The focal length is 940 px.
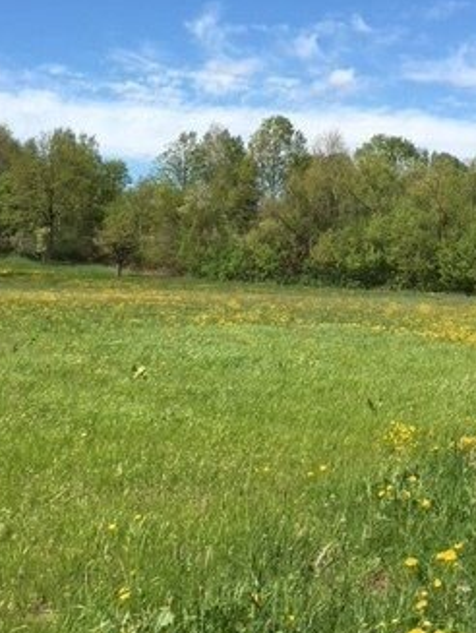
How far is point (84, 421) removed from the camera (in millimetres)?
11065

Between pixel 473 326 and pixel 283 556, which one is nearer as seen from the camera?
pixel 283 556

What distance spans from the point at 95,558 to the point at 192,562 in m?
0.73

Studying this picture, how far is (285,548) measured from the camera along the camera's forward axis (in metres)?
5.90

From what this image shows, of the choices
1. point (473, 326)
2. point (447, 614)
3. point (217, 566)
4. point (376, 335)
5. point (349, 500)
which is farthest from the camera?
point (473, 326)

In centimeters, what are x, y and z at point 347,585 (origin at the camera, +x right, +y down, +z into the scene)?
(58, 142, 519)

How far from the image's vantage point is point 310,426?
37.4 feet

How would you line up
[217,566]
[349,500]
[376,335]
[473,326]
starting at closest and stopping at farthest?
[217,566], [349,500], [376,335], [473,326]

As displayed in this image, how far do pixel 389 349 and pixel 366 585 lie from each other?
17.3 meters

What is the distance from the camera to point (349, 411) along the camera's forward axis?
12.6 meters

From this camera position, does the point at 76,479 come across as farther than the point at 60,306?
No

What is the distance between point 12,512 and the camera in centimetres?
729

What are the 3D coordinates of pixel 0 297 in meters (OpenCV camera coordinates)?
(-10.78, -0.88, 42.78)

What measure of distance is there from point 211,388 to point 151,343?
23.4 ft

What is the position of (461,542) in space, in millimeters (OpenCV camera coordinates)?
(1314, 1325, 5742)

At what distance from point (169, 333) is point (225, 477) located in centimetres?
1628

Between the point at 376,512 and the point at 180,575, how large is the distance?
200 cm

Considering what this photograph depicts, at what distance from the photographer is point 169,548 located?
629 cm

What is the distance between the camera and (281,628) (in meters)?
4.50

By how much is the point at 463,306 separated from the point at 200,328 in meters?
27.7

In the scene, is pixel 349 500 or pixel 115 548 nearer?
pixel 115 548

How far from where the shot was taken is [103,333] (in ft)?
80.1

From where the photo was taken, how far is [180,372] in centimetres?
1629
